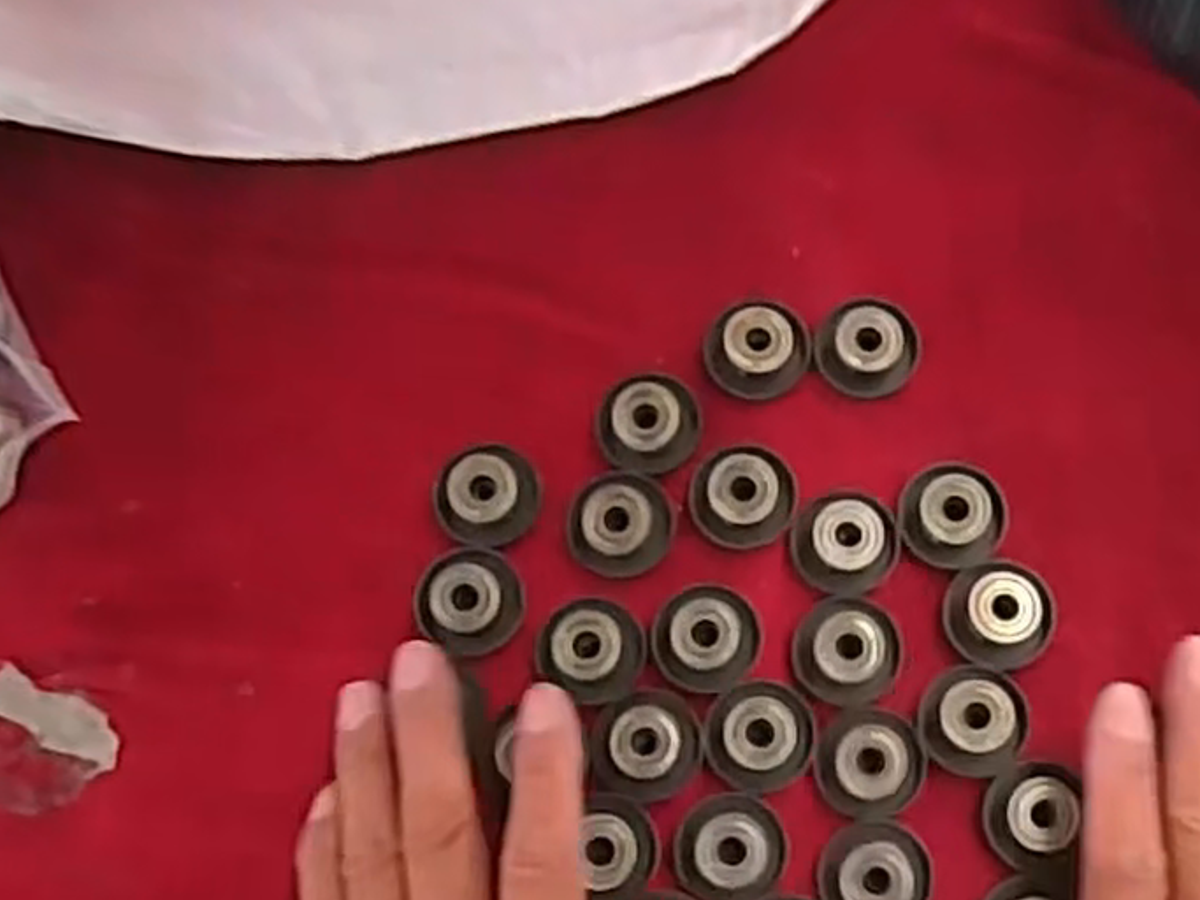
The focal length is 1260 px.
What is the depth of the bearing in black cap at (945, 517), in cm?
38.9
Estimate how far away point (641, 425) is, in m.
0.390
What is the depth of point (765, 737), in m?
0.371
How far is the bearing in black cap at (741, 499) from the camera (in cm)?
39.2
